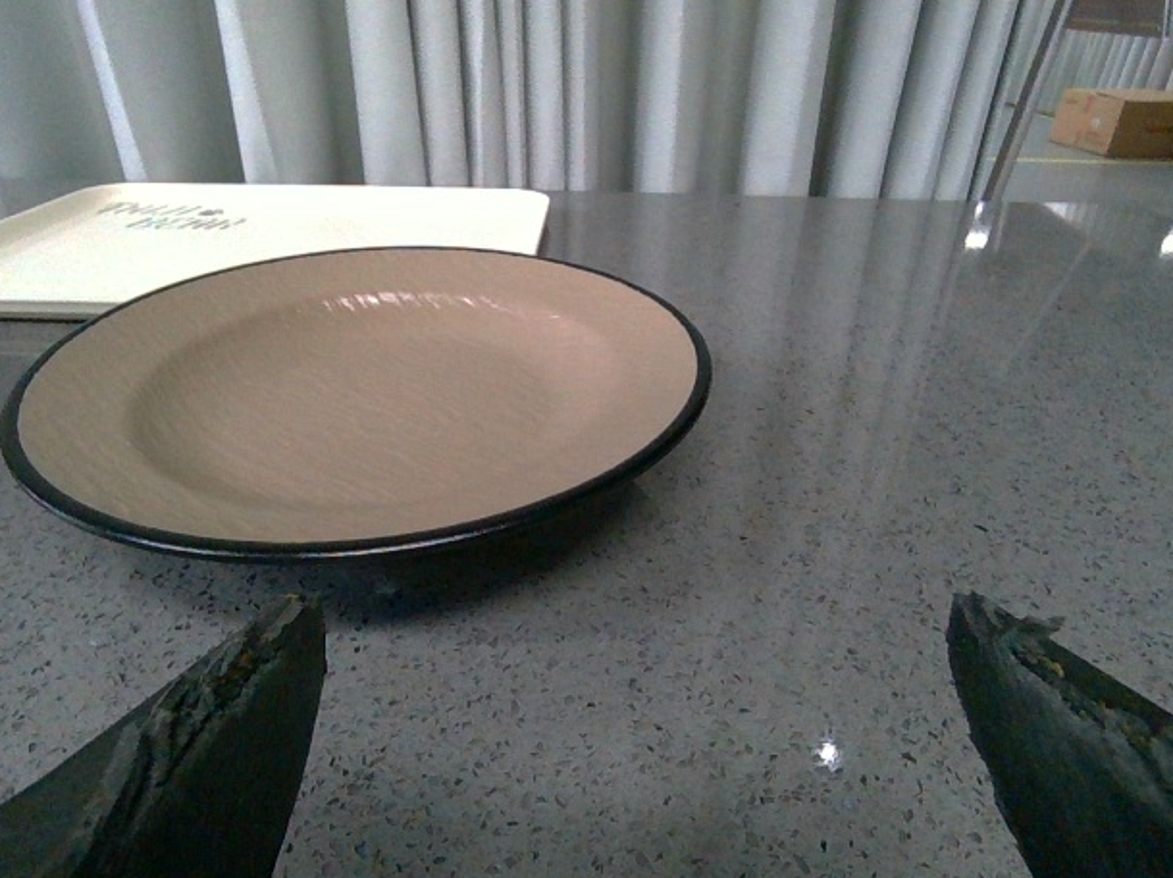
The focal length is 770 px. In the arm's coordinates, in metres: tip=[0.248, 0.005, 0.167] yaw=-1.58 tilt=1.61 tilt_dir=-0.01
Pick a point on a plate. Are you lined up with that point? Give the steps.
Plate: pixel (391, 399)
Spot straight below the gripper: below the image
Error right in the image ~ -0.075 m
Error up in the image ~ 0.187 m
Image right, in the arm's axes = (cos(yaw), sin(yaw)) = (cos(-1.58), sin(-1.58)) = (-0.009, -1.000)
Image up, in the arm's axes = (-sin(yaw), cos(yaw)) = (1.000, -0.009)
Move = error right * image right + error up * image up = -0.075 * (-0.009, -1.000) + 0.187 * (1.000, -0.009) = (0.188, 0.073) m
Target = tip + move = (0.248, 0.005) + (0.188, 0.073) = (0.436, 0.078) m
Length of the move = sqrt(0.188**2 + 0.073**2) = 0.202 m
Lined up (within 0.02 m)? 0.202 >= 0.02, so no
